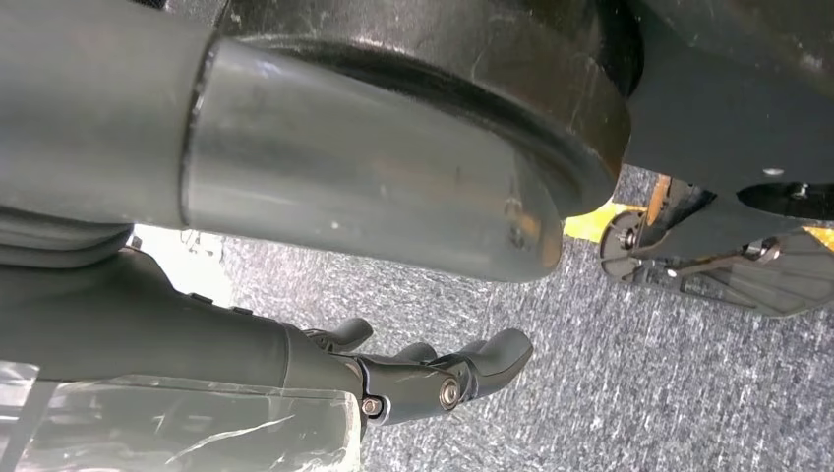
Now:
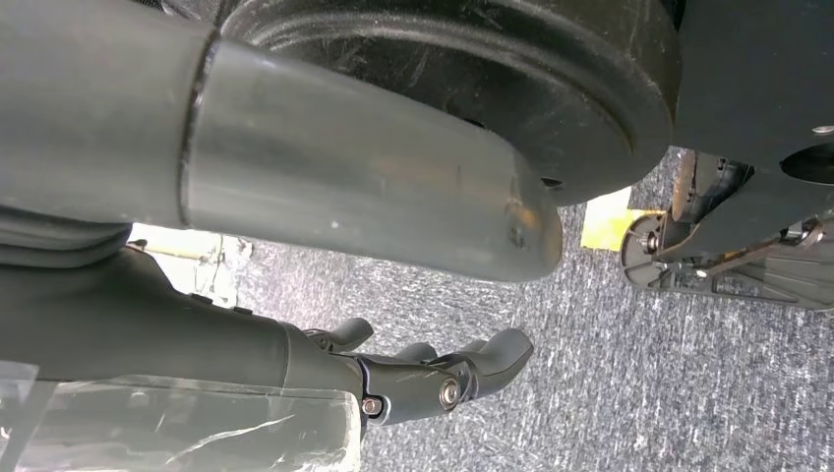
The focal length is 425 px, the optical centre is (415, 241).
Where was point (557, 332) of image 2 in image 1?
[531, 315]
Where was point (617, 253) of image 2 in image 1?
[596, 244]
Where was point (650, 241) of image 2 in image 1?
[628, 237]
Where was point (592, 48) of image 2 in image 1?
[537, 122]
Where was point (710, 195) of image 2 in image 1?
[680, 208]
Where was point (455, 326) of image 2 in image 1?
[435, 300]
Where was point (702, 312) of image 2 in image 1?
[669, 308]
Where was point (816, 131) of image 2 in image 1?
[767, 172]
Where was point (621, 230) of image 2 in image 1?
[602, 223]
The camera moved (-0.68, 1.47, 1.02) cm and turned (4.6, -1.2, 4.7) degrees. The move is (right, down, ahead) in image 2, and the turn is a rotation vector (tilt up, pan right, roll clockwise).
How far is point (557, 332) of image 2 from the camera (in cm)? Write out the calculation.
Same point in image 1: (531, 315)
Lens distortion: small
Without the rotation = (531, 315) rotated by (-4.6, 1.2, -4.7) degrees = (550, 341)
Disparity in y = 341 − 332 = 9 px, too small to triangulate
Depth ≈ 61.7 cm
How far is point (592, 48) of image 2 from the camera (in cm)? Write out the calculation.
Same point in image 1: (537, 122)
Lens distortion: small
Without the rotation = (537, 122) rotated by (-4.6, 1.2, -4.7) degrees = (535, 148)
Disparity in y = 148 − 48 = 100 px
Pixels from centre = 148 − 241 = -93 px
Depth = (focal length × move down − pixels from centre × move ahead) ÷ disparity = (425 × 1.47 − (-93) × 1.02) ÷ 100 = (624.75 − (-94.86)) ÷ 100 = 719.61 ÷ 100 = 7.2 cm
